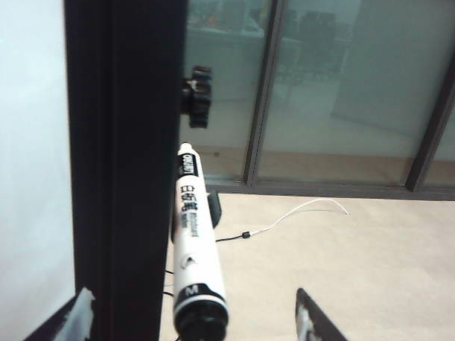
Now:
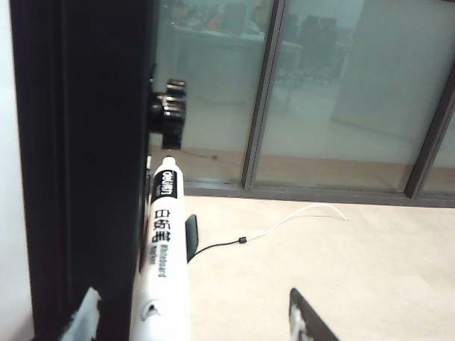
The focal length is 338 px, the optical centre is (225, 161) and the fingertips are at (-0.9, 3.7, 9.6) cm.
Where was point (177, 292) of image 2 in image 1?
[208, 249]
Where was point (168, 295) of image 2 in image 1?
[202, 250]
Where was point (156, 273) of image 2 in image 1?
[189, 234]
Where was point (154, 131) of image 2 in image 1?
[184, 112]
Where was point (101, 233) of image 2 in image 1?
[142, 200]
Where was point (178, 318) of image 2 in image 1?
[212, 267]
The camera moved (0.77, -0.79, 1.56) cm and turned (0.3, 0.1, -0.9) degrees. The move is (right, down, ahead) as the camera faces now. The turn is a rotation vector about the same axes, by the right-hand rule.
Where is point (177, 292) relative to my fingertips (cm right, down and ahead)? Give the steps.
Match in image 1: (208, 249)
Lens distortion: small
Corrected for the turn = (208, 249) rotated by (-0.3, -0.1, 0.9) degrees = (206, 251)
Parallax in y = 251 - 292 = -41 px
Pixels from centre = 251 - 161 = 90 px
Depth = (focal length * move down - pixels from centre * move ahead) / parallax = (338 * (-0.79) - 90 * 1.56) / (-41) = (-267.02 - 140.4) / (-41) = -407.42 / (-41) = 9.9 cm
Right of the camera = (x - centre x) * depth / focal length = (177 - 225) * 9.9 / 338 = -1.4 cm
Down from the camera = (y - centre y) * depth / focal length = (292 - 161) * 9.9 / 338 = 3.8 cm
From the fingertips = (right, down, depth) - fingertips = (-1.4, 3.8, 9.9) - (-0.9, 3.7, 9.6) = (-0.5, 0.1, 0.3) cm
Would the fingertips close on that exact spot? yes
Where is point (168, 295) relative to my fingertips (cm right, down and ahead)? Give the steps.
Match in image 1: (202, 250)
Lens distortion: small
Corrected for the turn = (202, 250) rotated by (-0.3, -0.1, 0.9) degrees = (200, 252)
Parallax in y = 252 - 295 = -43 px
Pixels from centre = 252 - 161 = 91 px
Depth = (focal length * move down - pixels from centre * move ahead) / parallax = (338 * (-0.79) - 91 * 1.56) / (-43) = (-267.02 - 141.96) / (-43) = -408.98 / (-43) = 9.5 cm
Right of the camera = (x - centre x) * depth / focal length = (168 - 225) * 9.5 / 338 = -1.6 cm
Down from the camera = (y - centre y) * depth / focal length = (295 - 161) * 9.5 / 338 = 3.8 cm
From the fingertips = (right, down, depth) - fingertips = (-1.6, 3.8, 9.5) - (-0.9, 3.7, 9.6) = (-0.7, 0.1, -0.1) cm
Would the fingertips close on that exact spot? yes
